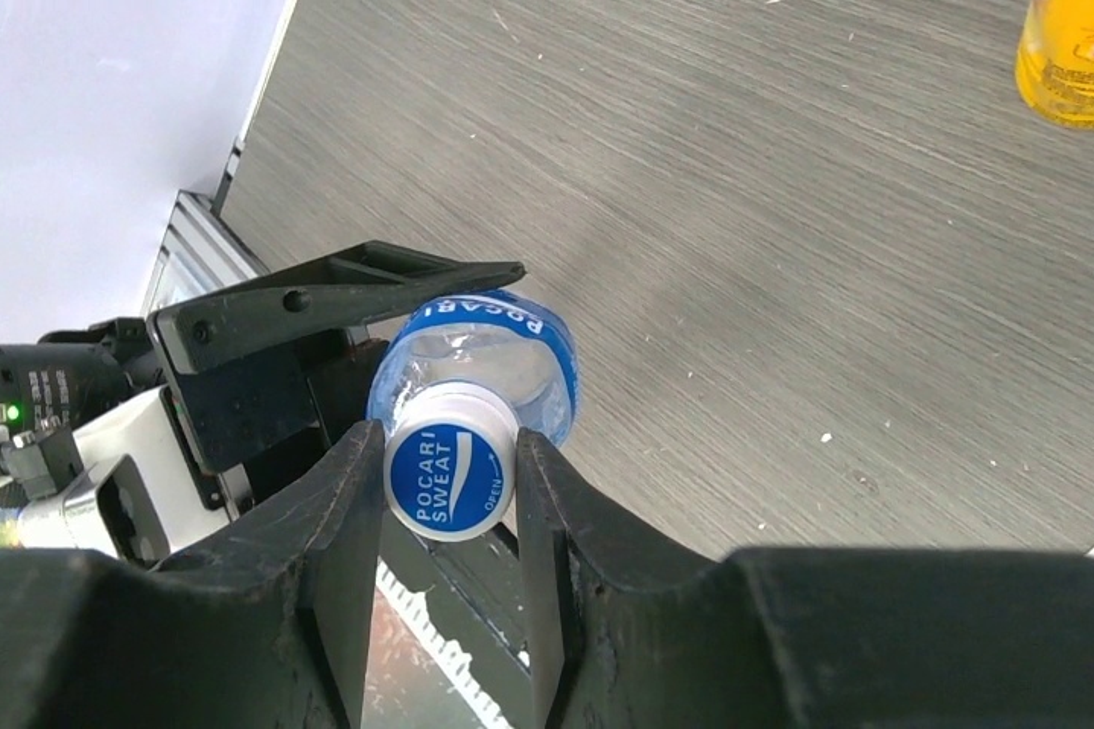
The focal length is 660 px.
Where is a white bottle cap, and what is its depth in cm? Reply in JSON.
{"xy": [448, 461], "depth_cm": 13.6}
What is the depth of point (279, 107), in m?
0.637
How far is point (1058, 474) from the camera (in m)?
0.293
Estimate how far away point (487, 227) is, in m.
0.485
